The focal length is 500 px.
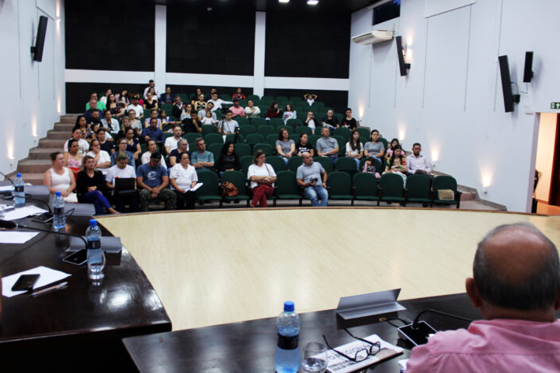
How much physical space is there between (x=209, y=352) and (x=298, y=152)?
24.2 feet

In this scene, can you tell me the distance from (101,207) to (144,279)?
14.2ft

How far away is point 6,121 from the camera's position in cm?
817

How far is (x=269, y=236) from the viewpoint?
4.53 meters

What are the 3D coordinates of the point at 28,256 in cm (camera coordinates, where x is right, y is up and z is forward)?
(-139, -39, 275)

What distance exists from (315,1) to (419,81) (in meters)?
4.14

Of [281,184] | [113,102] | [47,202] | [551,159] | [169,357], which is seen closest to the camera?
[169,357]

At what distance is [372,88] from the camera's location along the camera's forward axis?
45.2 feet

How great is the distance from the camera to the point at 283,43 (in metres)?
15.4

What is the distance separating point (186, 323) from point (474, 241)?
2.83m

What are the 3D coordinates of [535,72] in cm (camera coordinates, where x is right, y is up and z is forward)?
(398, 178, 771)

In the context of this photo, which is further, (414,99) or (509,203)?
(414,99)

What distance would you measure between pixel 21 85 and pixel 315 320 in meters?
8.81

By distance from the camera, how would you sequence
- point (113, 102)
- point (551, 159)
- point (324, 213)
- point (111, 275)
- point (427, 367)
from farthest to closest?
point (113, 102) → point (551, 159) → point (324, 213) → point (111, 275) → point (427, 367)

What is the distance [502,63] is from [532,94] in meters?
0.71

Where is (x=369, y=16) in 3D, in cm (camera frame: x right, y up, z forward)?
(252, 477, 1396)

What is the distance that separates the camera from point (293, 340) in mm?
1630

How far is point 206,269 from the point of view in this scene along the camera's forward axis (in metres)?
3.70

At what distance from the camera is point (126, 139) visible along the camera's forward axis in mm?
7776

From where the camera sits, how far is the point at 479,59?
904 centimetres

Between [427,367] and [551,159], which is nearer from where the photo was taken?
[427,367]

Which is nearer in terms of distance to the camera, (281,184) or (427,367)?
(427,367)

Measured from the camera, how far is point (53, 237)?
3126 mm
